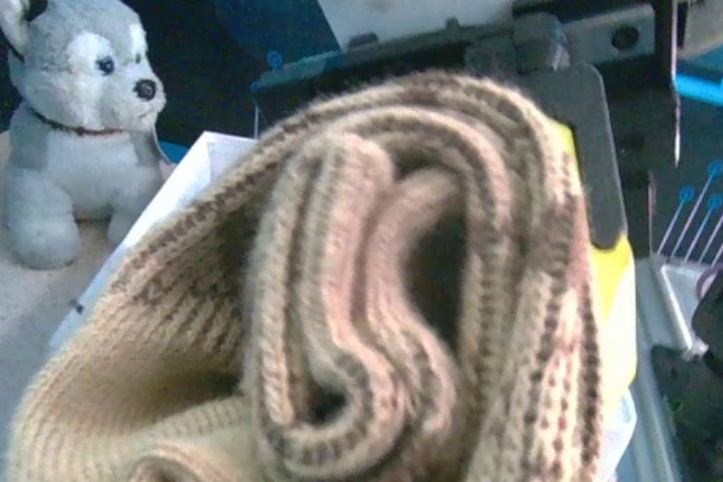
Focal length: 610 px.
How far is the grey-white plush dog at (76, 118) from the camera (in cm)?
49.5
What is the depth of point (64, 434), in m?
0.065
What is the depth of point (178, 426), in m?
0.064
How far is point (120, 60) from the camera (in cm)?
47.2
